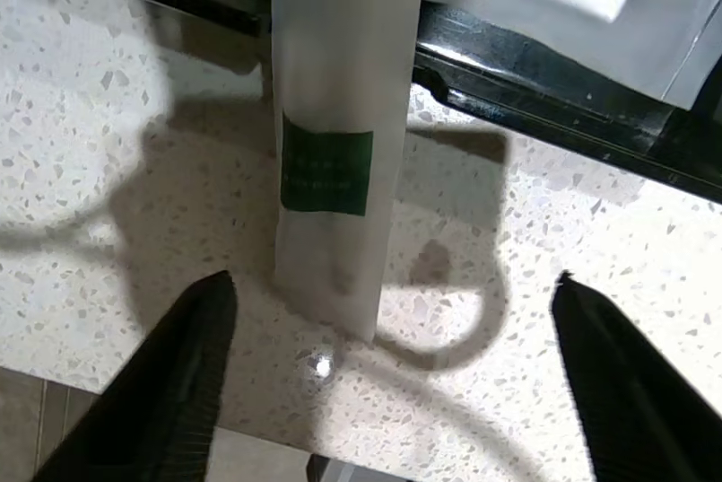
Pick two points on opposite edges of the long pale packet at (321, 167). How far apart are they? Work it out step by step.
Real size: about 3.2 cm
Edges: (279, 167), (398, 167)
Apparent size = 398 - 279 = 119 px
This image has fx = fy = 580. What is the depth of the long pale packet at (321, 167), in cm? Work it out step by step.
Depth = focal length * real size / apparent size = 580 * 3.2 / 119 = 15.6 cm
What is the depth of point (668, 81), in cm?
15.8
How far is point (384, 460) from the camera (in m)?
0.254
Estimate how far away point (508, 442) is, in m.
0.245
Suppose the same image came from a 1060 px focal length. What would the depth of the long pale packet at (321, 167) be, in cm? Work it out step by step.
Depth = focal length * real size / apparent size = 1060 * 3.2 / 119 = 28.5 cm
